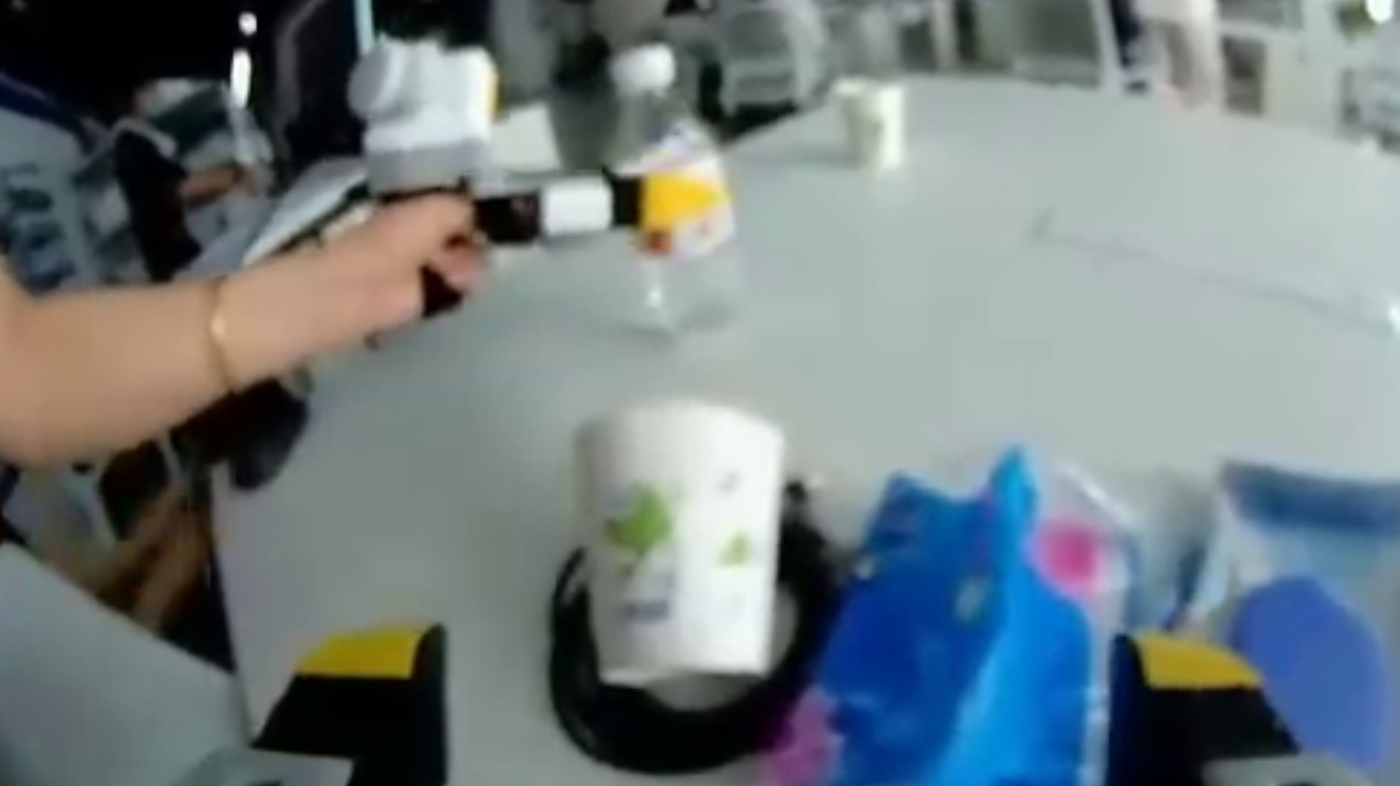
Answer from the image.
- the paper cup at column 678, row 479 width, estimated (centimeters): 5.9
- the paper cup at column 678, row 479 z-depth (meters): 0.180
